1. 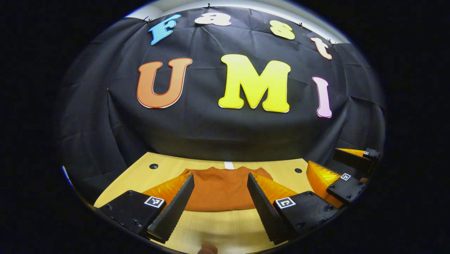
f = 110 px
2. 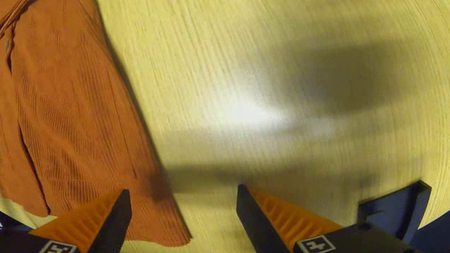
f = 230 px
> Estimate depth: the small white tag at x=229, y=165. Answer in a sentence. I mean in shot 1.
It's about 624 millimeters away.
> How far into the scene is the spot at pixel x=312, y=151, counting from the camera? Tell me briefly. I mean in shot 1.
617 millimeters, roughly.
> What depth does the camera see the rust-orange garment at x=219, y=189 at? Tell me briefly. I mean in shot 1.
433 millimeters or so.
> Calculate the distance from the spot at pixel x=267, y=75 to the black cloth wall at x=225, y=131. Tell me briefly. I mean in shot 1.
approx 380 millimeters
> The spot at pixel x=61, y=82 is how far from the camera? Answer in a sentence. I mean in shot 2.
Its depth is about 188 millimeters.
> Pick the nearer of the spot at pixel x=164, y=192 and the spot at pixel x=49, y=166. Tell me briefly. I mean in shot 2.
Closer: the spot at pixel x=164, y=192
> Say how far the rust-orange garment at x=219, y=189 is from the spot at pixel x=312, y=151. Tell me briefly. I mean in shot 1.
About 700 millimeters apart.
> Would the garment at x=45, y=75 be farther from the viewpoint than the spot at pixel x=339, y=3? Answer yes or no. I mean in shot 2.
yes
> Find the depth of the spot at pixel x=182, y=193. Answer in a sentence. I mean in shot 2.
It's about 177 millimeters away.
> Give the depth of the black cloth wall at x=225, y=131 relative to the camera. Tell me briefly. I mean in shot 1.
535 millimeters, roughly.
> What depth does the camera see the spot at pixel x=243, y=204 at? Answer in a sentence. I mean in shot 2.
The camera is 146 millimeters from the spot at pixel x=243, y=204.
